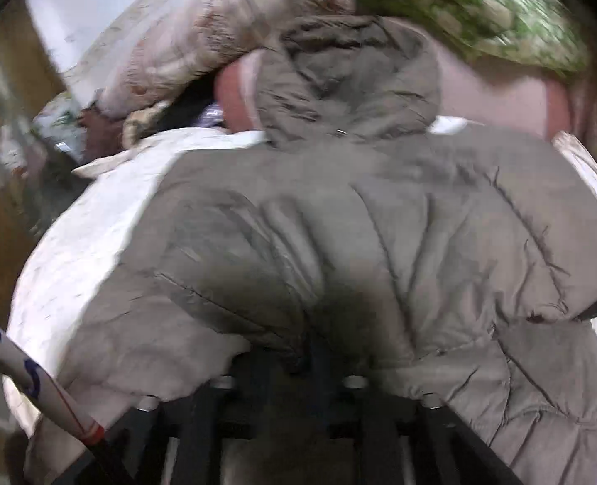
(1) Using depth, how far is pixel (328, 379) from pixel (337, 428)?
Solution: about 1.9 centimeters
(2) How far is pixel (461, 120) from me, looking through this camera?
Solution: about 34.7 centimeters
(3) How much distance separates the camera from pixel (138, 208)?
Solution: about 39.9 centimeters
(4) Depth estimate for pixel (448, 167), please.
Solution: about 23.4 centimeters
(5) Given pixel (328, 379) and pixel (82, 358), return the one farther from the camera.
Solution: pixel (82, 358)
